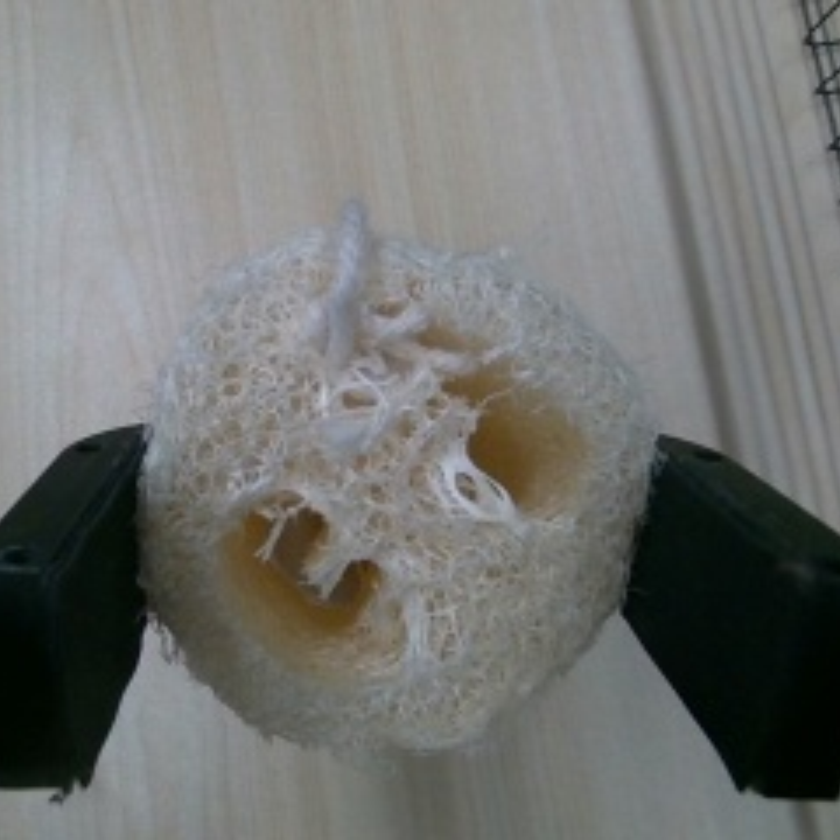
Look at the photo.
true width of the pale loofah sponge = 48 mm.
